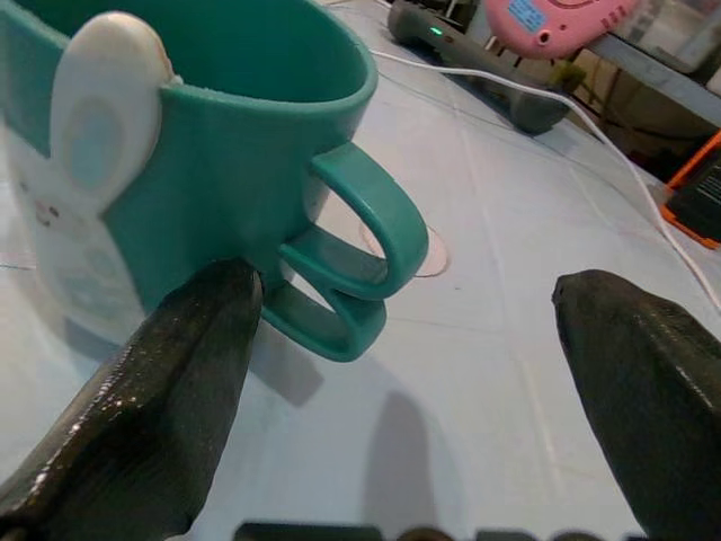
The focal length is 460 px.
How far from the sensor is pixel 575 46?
43.9 centimetres

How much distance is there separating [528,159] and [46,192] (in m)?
0.353

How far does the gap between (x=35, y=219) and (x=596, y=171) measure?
0.428 metres

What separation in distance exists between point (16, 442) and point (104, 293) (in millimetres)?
46

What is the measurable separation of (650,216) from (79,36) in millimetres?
426

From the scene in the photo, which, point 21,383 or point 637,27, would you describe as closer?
point 21,383

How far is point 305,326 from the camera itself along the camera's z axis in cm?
11.3

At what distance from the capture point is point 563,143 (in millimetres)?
427

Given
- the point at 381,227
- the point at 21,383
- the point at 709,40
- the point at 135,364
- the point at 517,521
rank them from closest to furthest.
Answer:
the point at 135,364 < the point at 381,227 < the point at 21,383 < the point at 517,521 < the point at 709,40

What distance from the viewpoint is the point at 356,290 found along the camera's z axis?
97 millimetres

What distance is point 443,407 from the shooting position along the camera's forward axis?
16.4 centimetres

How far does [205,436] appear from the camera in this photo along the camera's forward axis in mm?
72

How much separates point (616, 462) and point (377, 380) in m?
0.092

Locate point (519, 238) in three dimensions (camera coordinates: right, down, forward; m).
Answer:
(0.097, -0.015, 0.271)

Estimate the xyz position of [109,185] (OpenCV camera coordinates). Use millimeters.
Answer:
(-43, -14, 79)

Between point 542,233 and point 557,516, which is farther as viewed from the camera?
point 542,233

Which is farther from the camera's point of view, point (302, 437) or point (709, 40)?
point (709, 40)

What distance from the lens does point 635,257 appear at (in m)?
0.314

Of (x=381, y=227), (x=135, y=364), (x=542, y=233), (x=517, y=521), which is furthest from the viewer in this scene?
(x=542, y=233)

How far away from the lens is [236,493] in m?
0.120

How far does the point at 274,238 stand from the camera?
0.099m

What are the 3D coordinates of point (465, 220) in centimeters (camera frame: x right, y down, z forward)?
(6.3, -2.5, 26.4)
